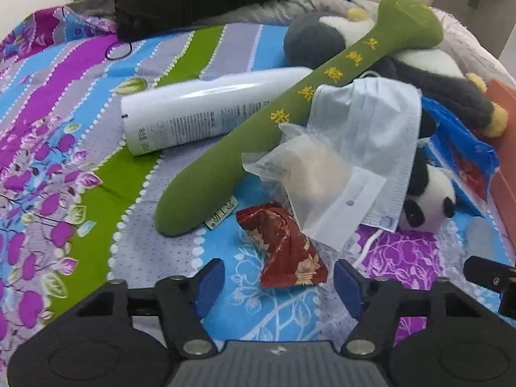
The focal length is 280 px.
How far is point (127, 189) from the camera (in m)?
0.204
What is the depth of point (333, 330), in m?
0.162
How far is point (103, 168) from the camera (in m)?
0.203
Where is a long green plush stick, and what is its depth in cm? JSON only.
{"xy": [199, 190], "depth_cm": 19.1}
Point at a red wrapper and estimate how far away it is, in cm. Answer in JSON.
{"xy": [293, 262], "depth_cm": 17.2}
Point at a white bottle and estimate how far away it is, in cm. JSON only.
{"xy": [176, 113], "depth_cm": 22.1}
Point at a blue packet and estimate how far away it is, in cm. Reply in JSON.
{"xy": [454, 149], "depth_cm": 25.1}
